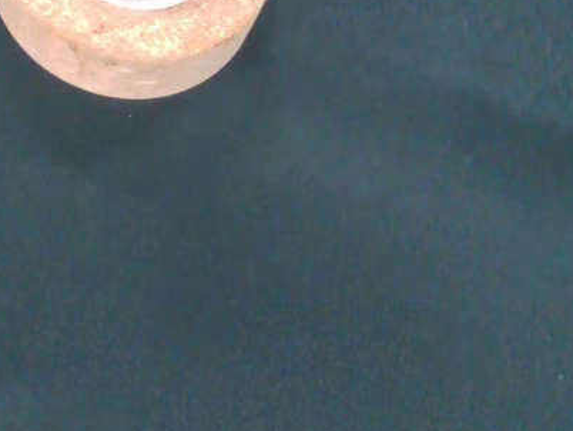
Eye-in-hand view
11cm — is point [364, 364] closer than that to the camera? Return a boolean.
False
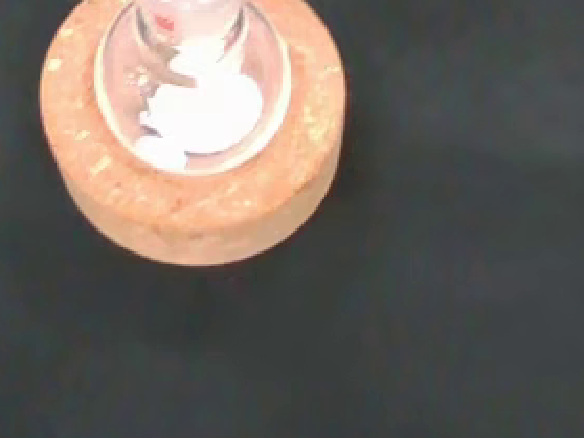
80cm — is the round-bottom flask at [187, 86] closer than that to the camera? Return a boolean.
True
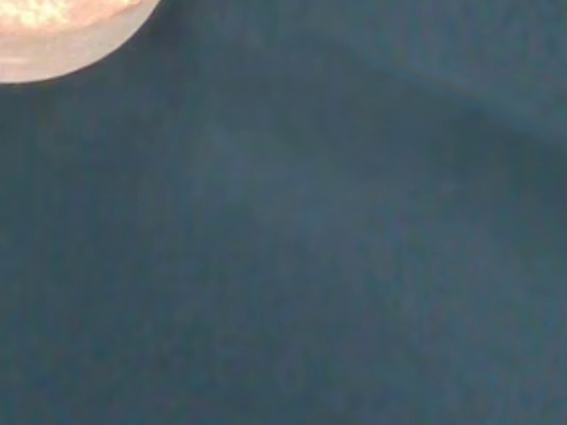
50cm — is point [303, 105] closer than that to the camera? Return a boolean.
True
